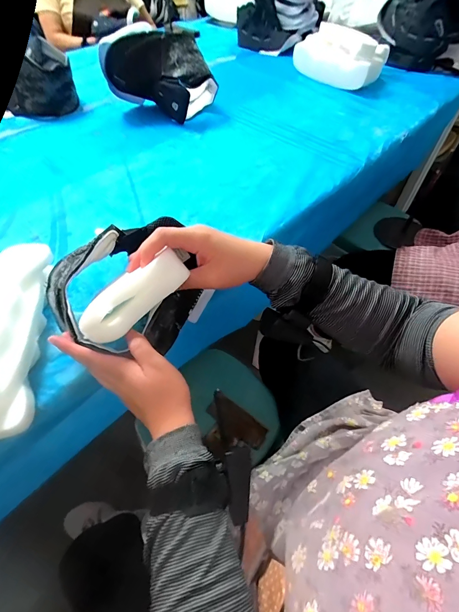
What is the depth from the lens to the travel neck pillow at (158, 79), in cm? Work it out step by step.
Edge pixels: (103, 75), (213, 75)
Actual span parallel to the image plane ≈ 29.1 cm
Span in pixels = 213 - 103 = 110 px
Focal length ≈ 320 px
Depth = focal length · actual span / span in pixels = 320 · 29.1 / 110 = 84.7 cm
